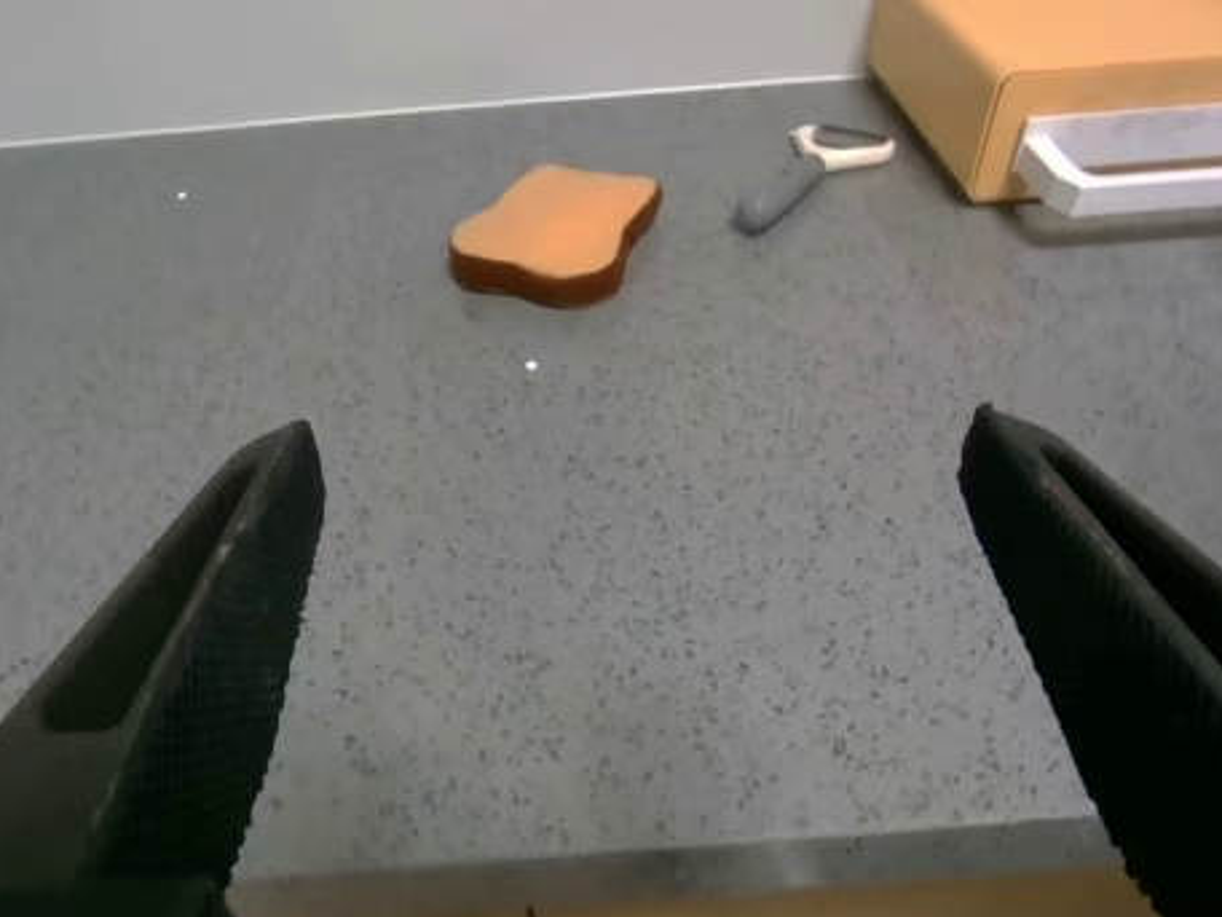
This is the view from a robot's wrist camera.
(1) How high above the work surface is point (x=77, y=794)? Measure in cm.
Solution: 19.8 cm.
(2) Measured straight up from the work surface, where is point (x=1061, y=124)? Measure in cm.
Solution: 5.2 cm.
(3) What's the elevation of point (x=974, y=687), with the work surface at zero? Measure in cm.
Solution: 0.0 cm.
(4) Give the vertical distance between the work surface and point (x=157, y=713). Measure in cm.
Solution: 19.5 cm.
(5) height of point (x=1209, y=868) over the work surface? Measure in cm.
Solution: 18.2 cm.
